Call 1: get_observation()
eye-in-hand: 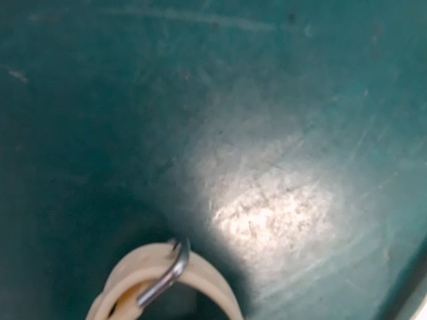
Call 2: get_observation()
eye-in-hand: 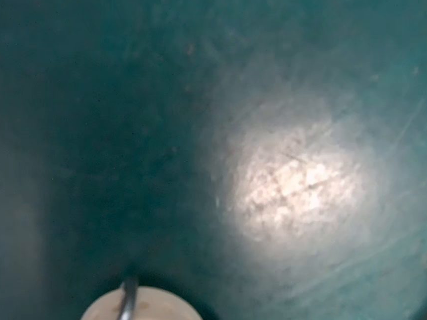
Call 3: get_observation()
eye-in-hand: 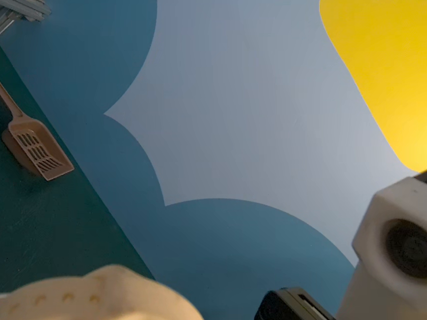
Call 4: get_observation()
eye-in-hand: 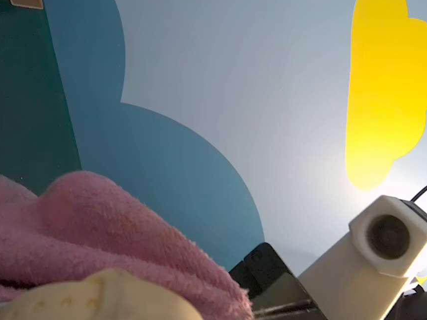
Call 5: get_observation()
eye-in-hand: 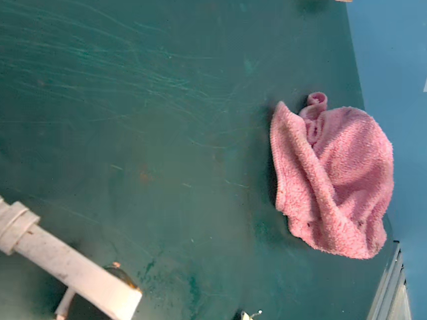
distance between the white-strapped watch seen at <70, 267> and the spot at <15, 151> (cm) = 5
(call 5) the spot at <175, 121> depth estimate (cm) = 20
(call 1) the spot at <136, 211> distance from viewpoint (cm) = 9
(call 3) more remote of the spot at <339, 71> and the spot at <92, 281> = spot at <339, 71>
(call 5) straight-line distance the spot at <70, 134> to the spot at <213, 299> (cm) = 13
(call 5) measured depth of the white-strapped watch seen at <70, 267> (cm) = 12
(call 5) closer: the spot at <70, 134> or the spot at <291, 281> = spot at <70, 134>
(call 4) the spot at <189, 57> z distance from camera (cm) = 57
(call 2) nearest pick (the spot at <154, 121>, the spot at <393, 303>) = spot at <154, 121>
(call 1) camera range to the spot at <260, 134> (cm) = 10
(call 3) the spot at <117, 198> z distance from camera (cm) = 65
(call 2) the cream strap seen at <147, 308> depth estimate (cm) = 8
